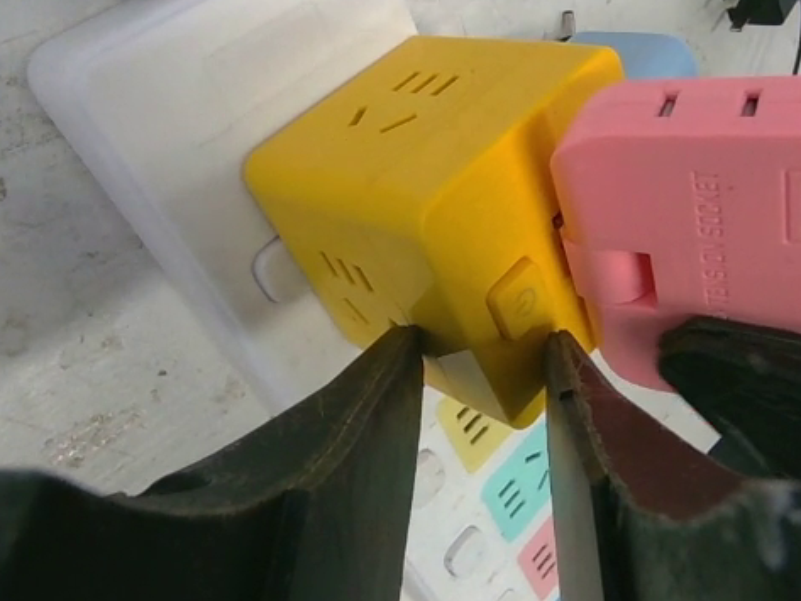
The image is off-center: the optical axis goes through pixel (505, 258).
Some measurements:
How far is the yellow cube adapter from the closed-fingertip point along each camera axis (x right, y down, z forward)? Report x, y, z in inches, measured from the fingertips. (-0.3, -1.2, -1.1)
